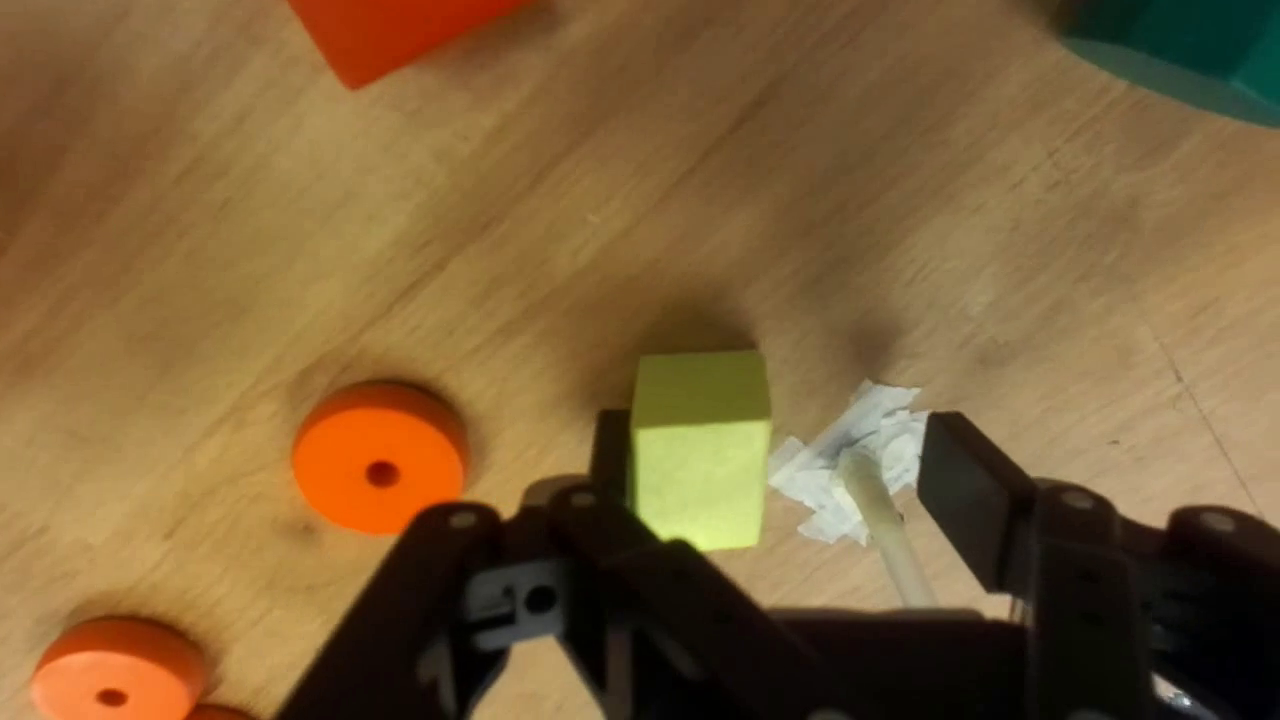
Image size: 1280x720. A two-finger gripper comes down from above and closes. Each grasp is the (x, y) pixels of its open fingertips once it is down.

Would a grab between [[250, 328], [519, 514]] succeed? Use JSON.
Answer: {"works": true}

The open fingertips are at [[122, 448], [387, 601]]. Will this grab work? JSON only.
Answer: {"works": false, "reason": "misses"}

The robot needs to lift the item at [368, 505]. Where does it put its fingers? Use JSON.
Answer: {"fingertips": [[246, 412], [511, 477]]}

